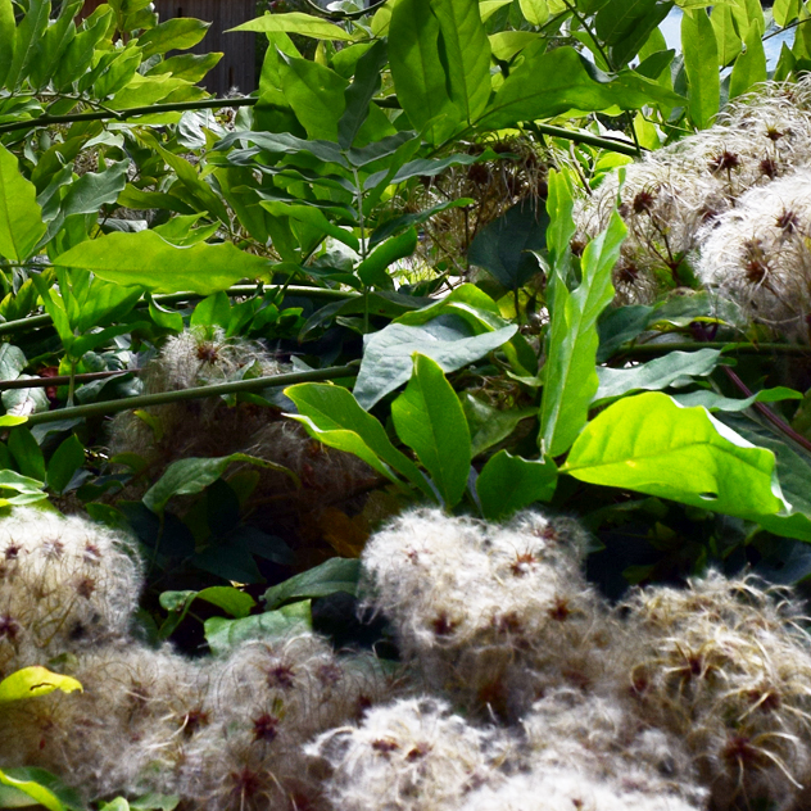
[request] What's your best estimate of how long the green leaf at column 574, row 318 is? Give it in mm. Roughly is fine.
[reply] roughly 87 millimetres
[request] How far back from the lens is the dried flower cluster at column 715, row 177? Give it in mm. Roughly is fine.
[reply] roughly 636 millimetres
